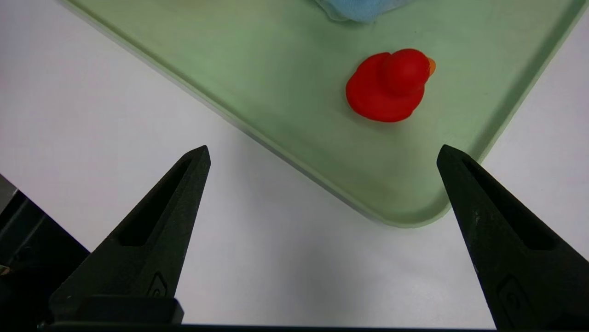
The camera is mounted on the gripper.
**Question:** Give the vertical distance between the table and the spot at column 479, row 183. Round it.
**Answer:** It's 11 cm up.

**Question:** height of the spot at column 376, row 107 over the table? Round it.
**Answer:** Its height is 2 cm.

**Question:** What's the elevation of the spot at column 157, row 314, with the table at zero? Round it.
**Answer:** It's 15 cm up.

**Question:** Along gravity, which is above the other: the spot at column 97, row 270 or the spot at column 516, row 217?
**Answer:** The spot at column 97, row 270 is higher.

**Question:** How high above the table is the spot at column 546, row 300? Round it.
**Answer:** It's 14 cm up.

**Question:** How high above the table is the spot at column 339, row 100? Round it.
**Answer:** It's 0 cm up.

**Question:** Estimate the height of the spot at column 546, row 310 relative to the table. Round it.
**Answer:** Its height is 14 cm.

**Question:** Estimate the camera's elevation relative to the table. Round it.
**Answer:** It's 21 cm up.

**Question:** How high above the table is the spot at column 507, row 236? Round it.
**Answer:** Its height is 12 cm.

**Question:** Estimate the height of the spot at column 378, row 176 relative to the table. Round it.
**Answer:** It's 0 cm up.

